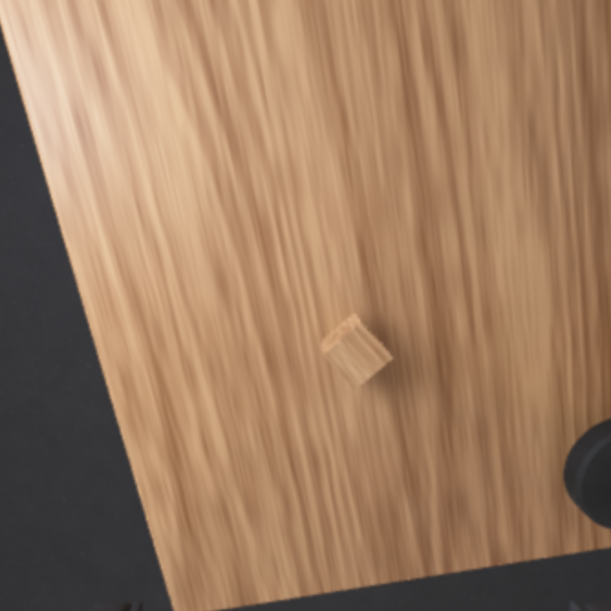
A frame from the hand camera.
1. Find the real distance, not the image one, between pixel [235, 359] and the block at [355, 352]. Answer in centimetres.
9.3 centimetres
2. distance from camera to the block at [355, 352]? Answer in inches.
13.4 inches
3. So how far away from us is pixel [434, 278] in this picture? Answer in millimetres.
367 millimetres
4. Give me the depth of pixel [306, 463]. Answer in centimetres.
38.9 centimetres
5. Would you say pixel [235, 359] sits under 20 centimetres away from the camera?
no
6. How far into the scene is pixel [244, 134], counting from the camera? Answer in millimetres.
344 millimetres
